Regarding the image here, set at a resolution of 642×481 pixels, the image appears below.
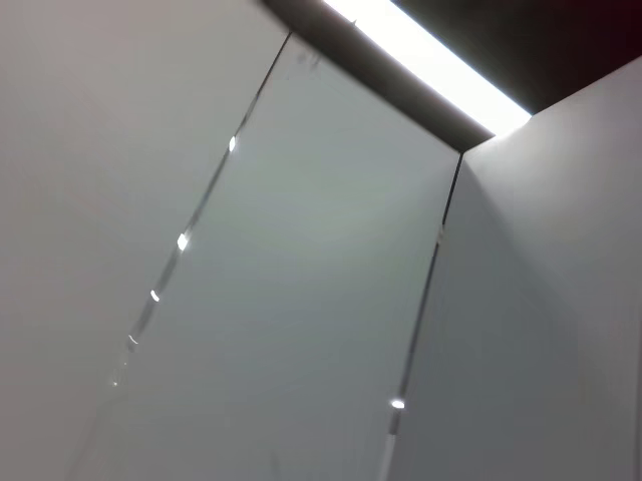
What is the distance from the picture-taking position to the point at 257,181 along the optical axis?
0.975 metres

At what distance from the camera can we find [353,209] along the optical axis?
1.053 meters

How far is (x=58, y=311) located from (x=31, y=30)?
40.1 centimetres

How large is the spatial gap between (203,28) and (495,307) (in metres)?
0.647

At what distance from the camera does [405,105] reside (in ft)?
9.557

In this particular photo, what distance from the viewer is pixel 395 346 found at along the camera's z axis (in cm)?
100.3

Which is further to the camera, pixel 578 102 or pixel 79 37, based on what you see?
pixel 578 102

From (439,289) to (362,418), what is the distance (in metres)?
0.262

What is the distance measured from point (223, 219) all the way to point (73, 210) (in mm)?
209

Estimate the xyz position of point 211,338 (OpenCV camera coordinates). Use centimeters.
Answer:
(-16.5, 13.7, 86.2)

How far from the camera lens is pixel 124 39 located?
93.0 cm

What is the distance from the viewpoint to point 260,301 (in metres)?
0.915

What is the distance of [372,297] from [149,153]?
42.0 centimetres

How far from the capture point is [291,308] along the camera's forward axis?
0.936 metres

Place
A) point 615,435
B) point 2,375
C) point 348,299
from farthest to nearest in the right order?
point 348,299 → point 2,375 → point 615,435

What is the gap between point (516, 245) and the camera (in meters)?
0.945

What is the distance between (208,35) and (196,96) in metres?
0.120

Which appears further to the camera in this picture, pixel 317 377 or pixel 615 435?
pixel 317 377

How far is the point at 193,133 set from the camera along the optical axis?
943 millimetres

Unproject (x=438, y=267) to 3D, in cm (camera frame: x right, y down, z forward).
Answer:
(19.9, 4.5, 108.8)

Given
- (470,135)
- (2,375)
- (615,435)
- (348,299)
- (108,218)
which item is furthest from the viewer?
(470,135)

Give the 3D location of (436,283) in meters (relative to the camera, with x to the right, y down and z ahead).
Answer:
(0.191, 0.072, 1.062)

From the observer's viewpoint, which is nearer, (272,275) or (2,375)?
(2,375)
